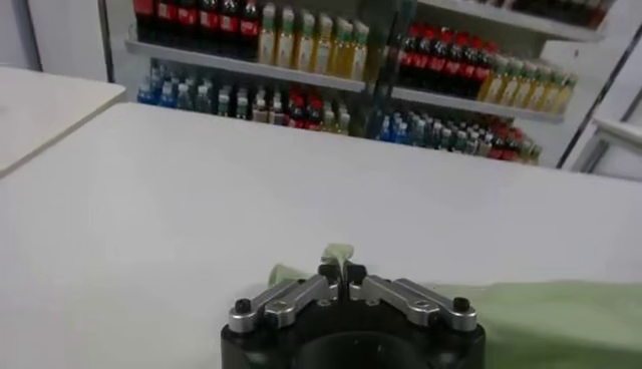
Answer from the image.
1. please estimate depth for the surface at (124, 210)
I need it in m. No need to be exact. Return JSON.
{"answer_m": 0.31}
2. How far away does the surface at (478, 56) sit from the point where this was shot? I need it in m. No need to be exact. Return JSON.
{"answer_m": 1.28}
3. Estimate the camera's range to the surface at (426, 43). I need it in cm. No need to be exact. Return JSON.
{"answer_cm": 123}
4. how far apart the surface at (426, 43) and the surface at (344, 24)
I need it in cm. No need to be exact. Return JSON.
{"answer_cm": 32}
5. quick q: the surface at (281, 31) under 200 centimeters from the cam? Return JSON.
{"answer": true}
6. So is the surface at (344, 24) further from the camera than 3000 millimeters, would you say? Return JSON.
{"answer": false}
